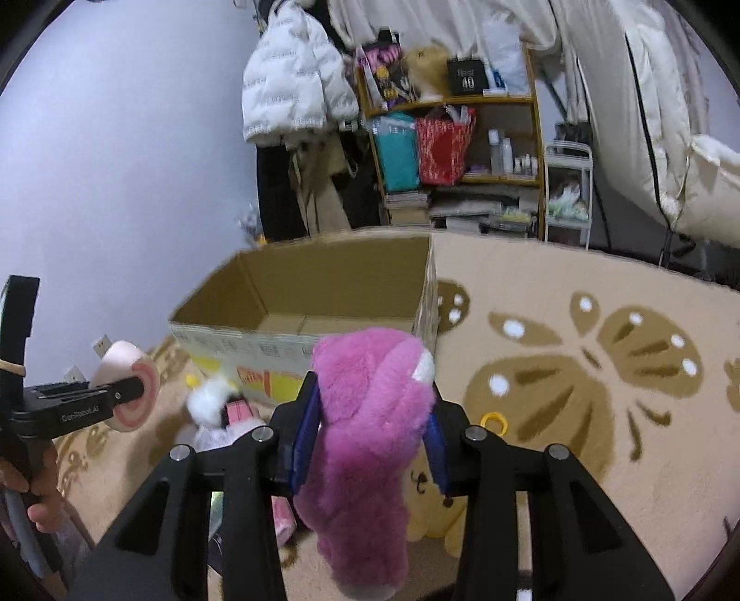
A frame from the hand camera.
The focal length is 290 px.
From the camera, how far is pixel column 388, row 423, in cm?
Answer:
9.2 cm.
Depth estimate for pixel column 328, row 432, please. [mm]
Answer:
97 mm.
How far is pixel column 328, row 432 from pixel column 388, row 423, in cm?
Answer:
2.3 cm.
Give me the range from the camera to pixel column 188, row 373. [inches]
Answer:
13.1 in.
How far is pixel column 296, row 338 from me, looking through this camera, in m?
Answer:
0.179 m.
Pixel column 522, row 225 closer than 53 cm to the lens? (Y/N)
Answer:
N.
